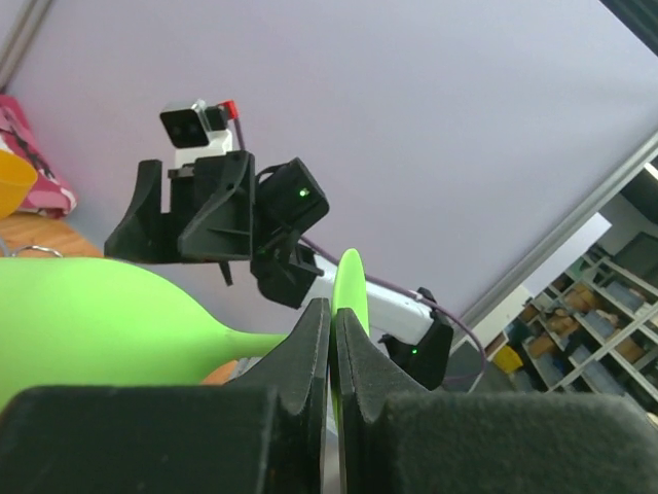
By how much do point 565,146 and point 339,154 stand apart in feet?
1.334

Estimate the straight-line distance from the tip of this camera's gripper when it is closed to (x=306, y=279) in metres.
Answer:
0.371

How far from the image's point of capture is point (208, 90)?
844 millimetres

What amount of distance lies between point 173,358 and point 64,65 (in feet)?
3.046

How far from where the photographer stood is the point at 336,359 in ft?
0.325

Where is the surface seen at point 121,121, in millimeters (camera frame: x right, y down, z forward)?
(-413, -248, 884)

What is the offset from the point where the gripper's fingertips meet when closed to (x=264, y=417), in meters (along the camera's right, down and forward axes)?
(-0.006, -0.007, -0.114)

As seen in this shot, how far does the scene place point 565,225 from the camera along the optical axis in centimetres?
80.6

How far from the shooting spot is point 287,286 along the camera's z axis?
1.658 ft

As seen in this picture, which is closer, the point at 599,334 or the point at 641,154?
the point at 641,154

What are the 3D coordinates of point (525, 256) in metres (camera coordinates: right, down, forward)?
(0.375, 0.019, 0.840)

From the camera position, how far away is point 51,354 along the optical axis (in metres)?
0.160

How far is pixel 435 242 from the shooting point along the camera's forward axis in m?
0.860

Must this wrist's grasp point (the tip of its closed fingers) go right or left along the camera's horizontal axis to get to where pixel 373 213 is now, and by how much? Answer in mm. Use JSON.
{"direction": "right", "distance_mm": 86}

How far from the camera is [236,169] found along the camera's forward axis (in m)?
0.398

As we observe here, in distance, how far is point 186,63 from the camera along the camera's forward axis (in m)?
0.838

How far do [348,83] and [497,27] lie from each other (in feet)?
0.885

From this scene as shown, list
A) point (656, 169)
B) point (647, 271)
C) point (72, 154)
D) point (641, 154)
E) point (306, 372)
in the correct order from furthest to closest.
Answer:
point (647, 271)
point (656, 169)
point (72, 154)
point (641, 154)
point (306, 372)

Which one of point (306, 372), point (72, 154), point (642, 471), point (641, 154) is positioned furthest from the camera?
point (72, 154)

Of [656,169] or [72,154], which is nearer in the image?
[72,154]

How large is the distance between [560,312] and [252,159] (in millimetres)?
5809

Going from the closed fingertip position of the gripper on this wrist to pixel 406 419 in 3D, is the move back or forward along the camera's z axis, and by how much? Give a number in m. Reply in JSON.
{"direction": "back", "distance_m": 0.116}

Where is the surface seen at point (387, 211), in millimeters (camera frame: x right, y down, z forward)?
(111, -68, 857)

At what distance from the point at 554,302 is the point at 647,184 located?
1.681 metres

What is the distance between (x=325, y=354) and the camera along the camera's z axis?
9.8 cm

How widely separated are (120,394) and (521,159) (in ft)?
2.840
